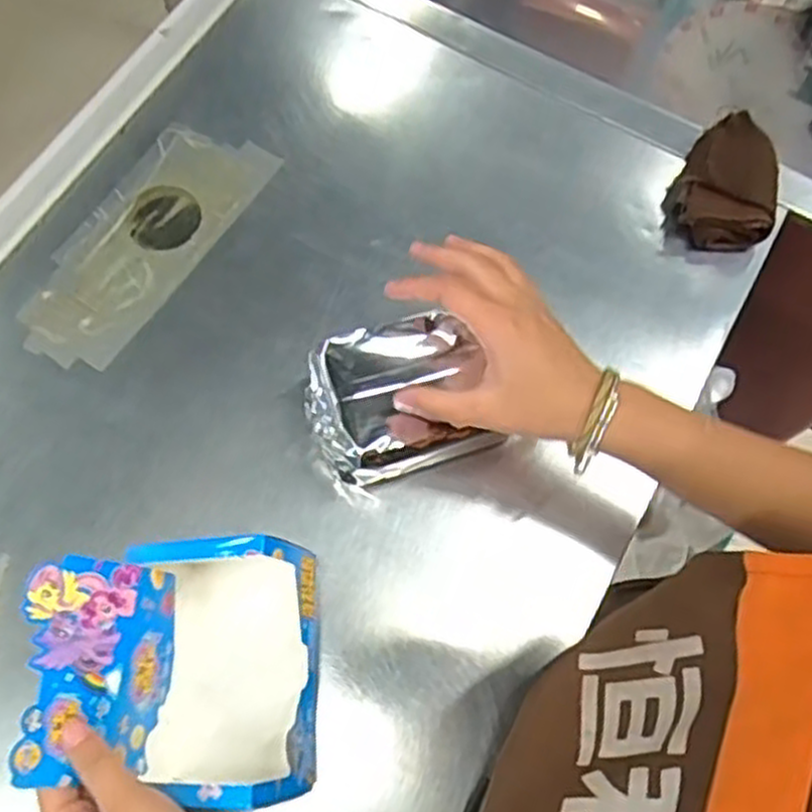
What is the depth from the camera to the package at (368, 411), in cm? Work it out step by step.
Opposite edges: (303, 407), (480, 353)
Real size across the line of sight ≈ 12.3 cm
Size in pixels = √((480 − 303)² + (407 − 353)²) = 185 px
Focal length ≈ 780 px
Distance from the camera = focal length × real size / size in pixels = 780 × 12.3 / 185 = 51.9 cm
